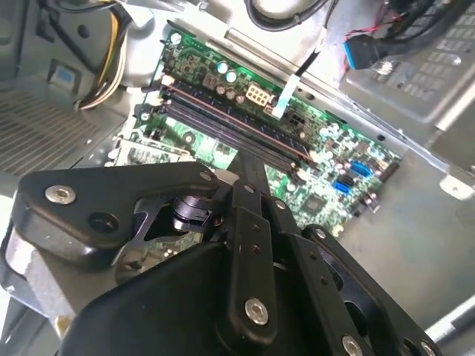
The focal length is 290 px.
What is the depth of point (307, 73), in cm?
26.2
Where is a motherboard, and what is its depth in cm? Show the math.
Pixel: (329, 170)
Opposite edges: (154, 99), (378, 194)
Apparent size = sqrt((378 - 154)**2 + (194 - 99)**2) = 243 px
True size ~ 23.5 cm
Depth = focal length * true size / apparent size = 290 * 23.5 / 243 = 28.0 cm
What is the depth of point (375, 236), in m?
0.281
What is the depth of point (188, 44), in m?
0.237
